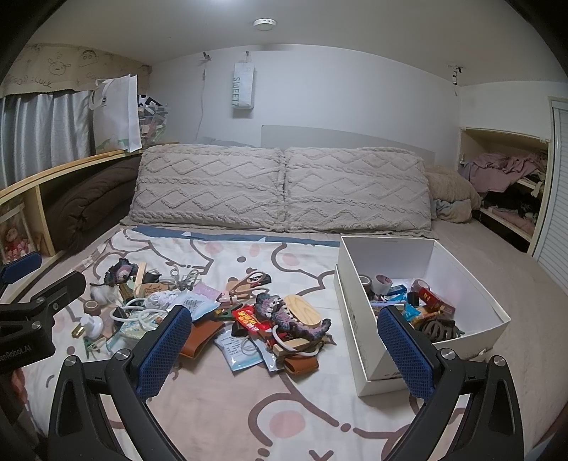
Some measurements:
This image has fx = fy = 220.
What's the extra depth of the spot at (123, 220) beyond the spot at (356, 311)? 41.6 cm
Depth-wise, which is further back, the spot at (218, 178) or the spot at (325, 361)? The spot at (218, 178)
Guess how far the spot at (442, 308) is from the lens. 34.8 cm
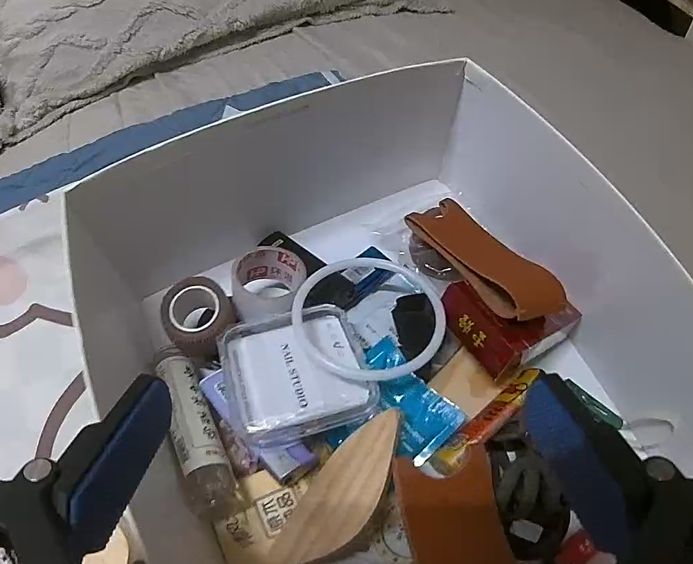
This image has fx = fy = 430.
What's the extra depth of the spot at (446, 343) beyond the spot at (129, 479)? 16.5 cm
Depth-wise, which is further back, the spot at (475, 318) or the spot at (287, 244)? The spot at (287, 244)
Guess how far the spot at (620, 30) is from the lens. 58.1 cm
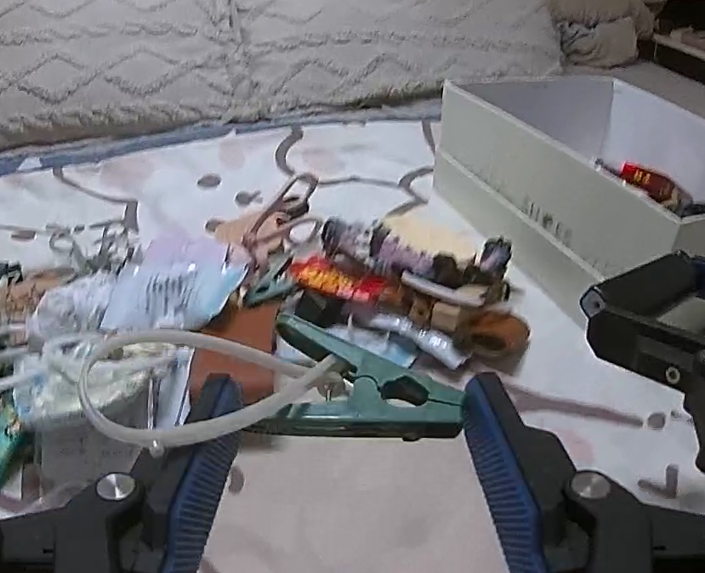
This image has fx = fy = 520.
What's the extra depth of the spot at (83, 29) beyond the spot at (293, 412)? 52.4 cm
Depth-wise, which is further back, the spot at (650, 87) or the spot at (465, 245)? The spot at (650, 87)
Guess how far the spot at (602, 467) is from the lens. 25.8 cm
